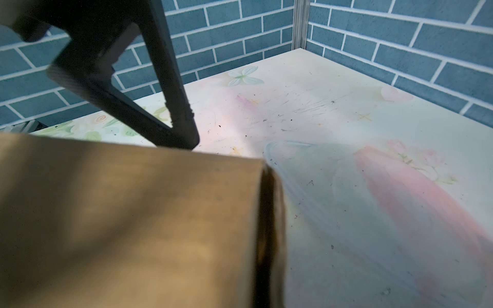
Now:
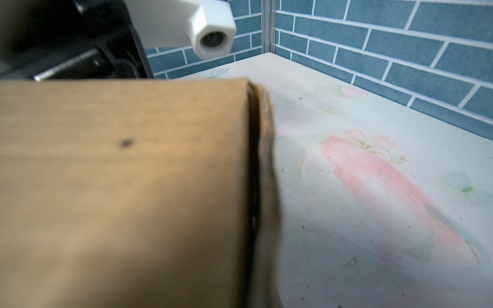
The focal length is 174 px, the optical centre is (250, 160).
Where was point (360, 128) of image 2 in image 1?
[402, 139]
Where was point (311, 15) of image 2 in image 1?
[350, 8]
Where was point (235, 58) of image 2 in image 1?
[264, 55]
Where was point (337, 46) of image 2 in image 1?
[378, 42]
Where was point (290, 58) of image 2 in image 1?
[322, 54]
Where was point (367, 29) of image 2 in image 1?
[418, 24]
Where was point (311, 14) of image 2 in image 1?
[350, 6]
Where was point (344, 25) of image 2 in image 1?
[389, 19]
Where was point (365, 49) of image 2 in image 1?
[413, 46]
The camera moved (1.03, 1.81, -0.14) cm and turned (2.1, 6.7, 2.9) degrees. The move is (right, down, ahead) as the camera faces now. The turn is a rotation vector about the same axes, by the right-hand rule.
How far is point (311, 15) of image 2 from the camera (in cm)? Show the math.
In image 1: (350, 8)
Lens distortion: small, but non-square pixels can throw off triangulation
Depth by eye ≈ 43.6 cm
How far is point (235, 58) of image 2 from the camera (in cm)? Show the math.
In image 1: (264, 55)
Lens distortion: small, but non-square pixels can throw off triangulation
Depth by eye ≈ 56.6 cm
